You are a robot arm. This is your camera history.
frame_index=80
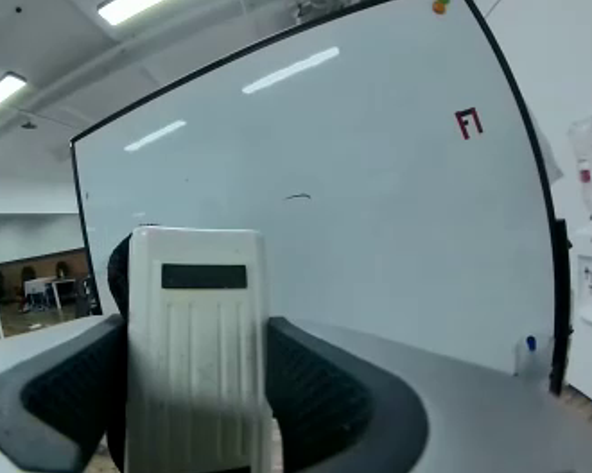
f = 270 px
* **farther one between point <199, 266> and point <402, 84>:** point <402, 84>
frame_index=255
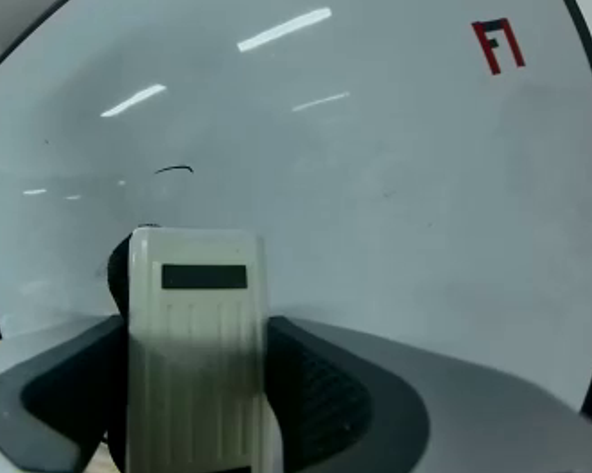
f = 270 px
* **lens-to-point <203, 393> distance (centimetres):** 9
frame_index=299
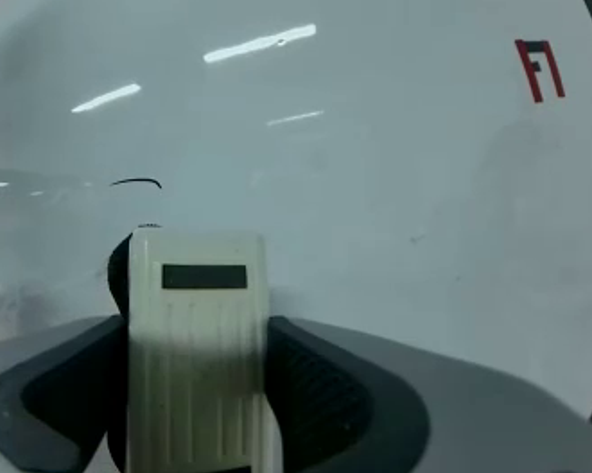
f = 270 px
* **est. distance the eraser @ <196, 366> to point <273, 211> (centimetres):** 15
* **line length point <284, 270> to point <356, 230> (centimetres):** 6
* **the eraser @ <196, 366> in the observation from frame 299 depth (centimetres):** 9
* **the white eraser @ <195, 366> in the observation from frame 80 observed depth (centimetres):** 9
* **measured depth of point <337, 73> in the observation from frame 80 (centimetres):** 56
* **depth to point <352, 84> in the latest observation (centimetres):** 20
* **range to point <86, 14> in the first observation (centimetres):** 166
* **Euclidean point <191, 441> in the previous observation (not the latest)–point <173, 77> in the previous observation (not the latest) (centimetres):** 35
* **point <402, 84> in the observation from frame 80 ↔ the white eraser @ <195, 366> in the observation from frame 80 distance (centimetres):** 64
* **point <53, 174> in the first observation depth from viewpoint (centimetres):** 376
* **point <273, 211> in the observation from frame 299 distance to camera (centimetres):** 22
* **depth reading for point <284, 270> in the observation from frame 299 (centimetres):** 23
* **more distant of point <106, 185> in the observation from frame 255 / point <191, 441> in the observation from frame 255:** point <106, 185> in the observation from frame 255
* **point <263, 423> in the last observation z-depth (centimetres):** 10
